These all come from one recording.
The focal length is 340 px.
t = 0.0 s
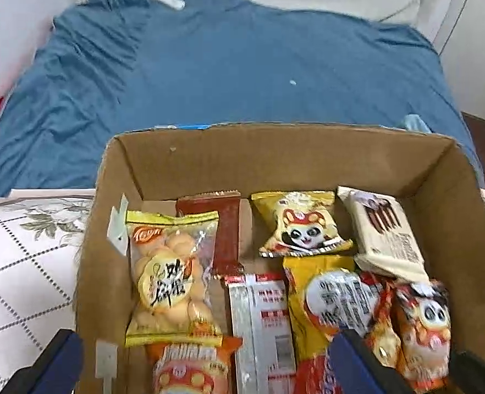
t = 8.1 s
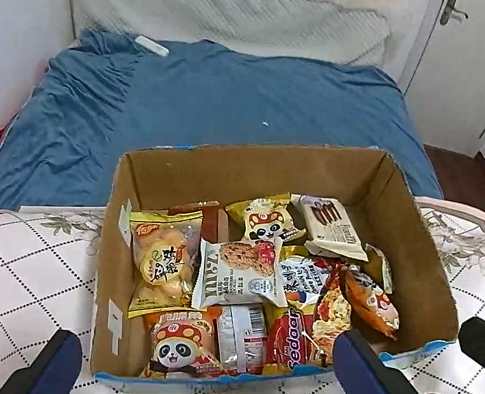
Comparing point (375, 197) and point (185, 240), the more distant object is point (375, 197).
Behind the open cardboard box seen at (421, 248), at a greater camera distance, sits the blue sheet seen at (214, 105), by 79cm.
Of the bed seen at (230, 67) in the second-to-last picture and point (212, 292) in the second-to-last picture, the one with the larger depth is the bed seen at (230, 67) in the second-to-last picture.
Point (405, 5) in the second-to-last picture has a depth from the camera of 114cm.
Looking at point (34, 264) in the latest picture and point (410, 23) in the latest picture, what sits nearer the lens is point (34, 264) in the latest picture.
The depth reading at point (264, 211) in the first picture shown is 34cm.
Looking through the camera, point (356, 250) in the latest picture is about 37cm away.
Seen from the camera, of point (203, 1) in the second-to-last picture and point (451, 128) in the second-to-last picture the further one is point (203, 1) in the second-to-last picture.
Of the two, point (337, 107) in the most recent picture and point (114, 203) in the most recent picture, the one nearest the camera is point (114, 203) in the most recent picture.
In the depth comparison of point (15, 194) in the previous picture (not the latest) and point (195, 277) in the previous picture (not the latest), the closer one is point (195, 277) in the previous picture (not the latest).
